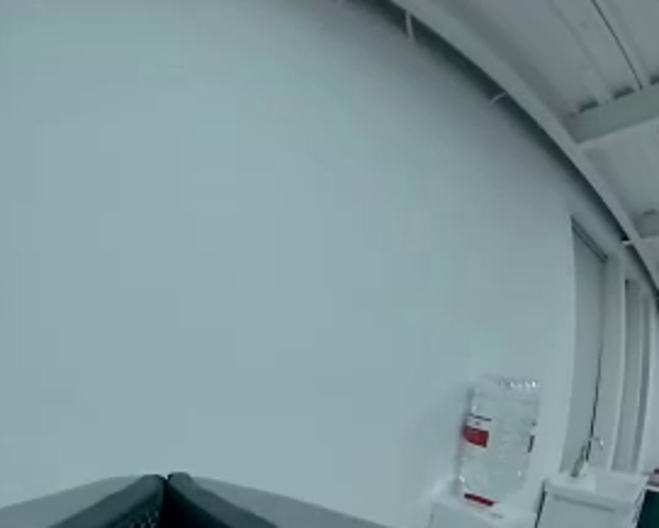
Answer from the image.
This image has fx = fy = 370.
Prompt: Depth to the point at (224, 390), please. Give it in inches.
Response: about 34.5 in

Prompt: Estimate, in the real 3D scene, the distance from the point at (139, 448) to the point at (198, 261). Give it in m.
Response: about 0.489 m

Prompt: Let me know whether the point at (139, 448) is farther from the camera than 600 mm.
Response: yes

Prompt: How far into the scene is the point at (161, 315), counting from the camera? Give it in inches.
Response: about 31.4 in

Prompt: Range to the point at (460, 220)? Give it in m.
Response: about 1.662 m

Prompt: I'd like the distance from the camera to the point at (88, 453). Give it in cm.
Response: about 63.2 cm

